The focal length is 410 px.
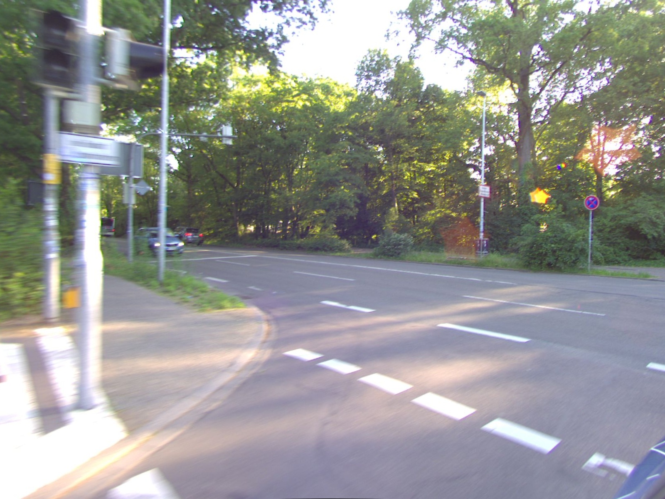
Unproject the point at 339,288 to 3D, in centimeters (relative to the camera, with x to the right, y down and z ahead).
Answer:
(20, 98, 1085)

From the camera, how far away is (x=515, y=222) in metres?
25.9

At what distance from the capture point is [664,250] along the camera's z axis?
75.2 ft

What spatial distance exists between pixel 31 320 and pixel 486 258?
19043 mm

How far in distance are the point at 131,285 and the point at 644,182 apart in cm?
3340

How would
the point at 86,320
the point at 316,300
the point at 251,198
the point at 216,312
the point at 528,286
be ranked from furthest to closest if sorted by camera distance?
the point at 251,198
the point at 528,286
the point at 316,300
the point at 216,312
the point at 86,320

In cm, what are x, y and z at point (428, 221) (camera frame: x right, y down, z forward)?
(809, -232, 3482)

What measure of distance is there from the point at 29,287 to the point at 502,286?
10496 mm

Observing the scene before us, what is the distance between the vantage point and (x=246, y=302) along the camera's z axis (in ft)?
27.8

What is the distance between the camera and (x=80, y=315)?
638 cm

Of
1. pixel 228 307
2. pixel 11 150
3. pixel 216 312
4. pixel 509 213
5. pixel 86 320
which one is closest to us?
pixel 86 320

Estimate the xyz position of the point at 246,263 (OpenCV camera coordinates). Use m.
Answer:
(-3.76, 0.56, 18.03)

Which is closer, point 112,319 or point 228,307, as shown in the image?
point 112,319

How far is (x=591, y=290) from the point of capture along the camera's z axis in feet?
34.5

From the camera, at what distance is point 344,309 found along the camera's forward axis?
317 inches

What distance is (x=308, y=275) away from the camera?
13903mm

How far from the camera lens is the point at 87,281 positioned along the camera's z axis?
976cm

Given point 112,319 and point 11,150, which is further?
point 11,150

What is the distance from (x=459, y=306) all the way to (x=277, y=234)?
25365 mm

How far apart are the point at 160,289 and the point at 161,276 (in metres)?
1.22

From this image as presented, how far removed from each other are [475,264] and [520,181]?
28.5ft

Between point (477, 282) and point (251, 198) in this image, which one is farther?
point (251, 198)

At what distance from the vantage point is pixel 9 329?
218 inches
